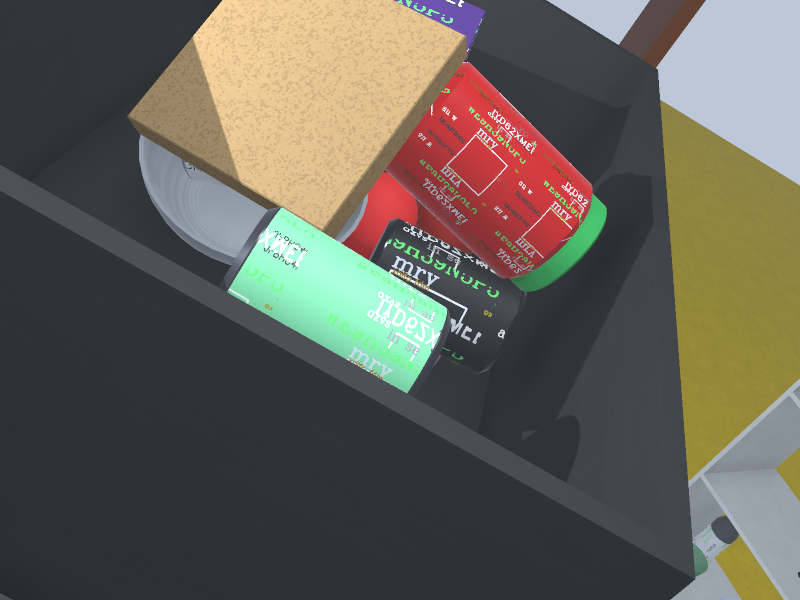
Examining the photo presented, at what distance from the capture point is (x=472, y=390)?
738 mm

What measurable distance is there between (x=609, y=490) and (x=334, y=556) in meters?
0.134

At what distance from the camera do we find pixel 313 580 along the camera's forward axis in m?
0.396

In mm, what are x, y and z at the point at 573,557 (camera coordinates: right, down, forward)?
(67, 99, 357)

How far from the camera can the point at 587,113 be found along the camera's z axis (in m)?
0.868

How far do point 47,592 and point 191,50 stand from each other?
298mm

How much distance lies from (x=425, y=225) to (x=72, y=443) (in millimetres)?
490

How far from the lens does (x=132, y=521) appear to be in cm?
40.0

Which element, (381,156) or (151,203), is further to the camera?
(151,203)

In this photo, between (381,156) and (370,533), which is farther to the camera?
(381,156)

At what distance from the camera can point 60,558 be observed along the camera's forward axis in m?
0.424

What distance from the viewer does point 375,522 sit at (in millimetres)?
370

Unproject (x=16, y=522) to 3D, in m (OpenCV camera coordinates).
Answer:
(-0.172, 0.100, 0.417)

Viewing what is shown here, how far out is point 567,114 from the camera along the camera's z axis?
0.873 meters

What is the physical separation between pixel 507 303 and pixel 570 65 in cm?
31.1

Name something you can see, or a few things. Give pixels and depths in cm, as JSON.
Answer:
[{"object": "jar", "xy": [499, 184], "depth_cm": 58.2}, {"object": "can", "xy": [339, 300], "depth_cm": 45.1}]

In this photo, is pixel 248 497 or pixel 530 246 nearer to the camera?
pixel 248 497

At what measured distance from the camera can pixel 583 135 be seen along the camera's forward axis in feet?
2.888
